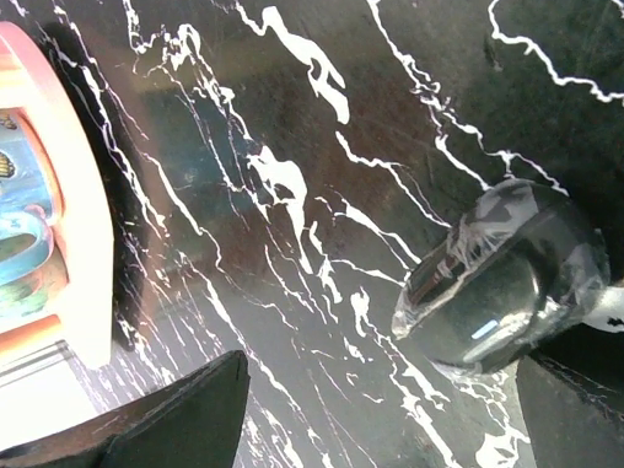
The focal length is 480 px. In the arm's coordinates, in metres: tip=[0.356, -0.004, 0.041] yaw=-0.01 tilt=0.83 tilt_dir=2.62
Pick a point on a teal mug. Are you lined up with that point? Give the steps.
Teal mug: at (25, 198)
Spot straight below the gripper: (443, 319)
Offset right in the picture ≈ -0.305 m
Offset up in the picture ≈ -0.004 m
Picture right, in the arm's axes = (cos(yaw), sin(yaw)) = (cos(-0.01), sin(-0.01)) = (1.000, -0.010)
Picture up, in the arm's axes = (-sin(yaw), cos(yaw)) = (0.010, 1.000)
Move = offset right · picture right + offset up · picture up = -0.305 · (1.000, -0.010) + (-0.004) · (0.010, 1.000) = (-0.305, -0.001) m
Goal = tip + move = (0.356, -0.004) + (-0.305, -0.001) = (0.051, -0.005) m
Length of the move = √((-0.305)² + (-0.001)²) = 0.305 m
Lined up (within 0.02 m)? 0.305 ≥ 0.02, so no
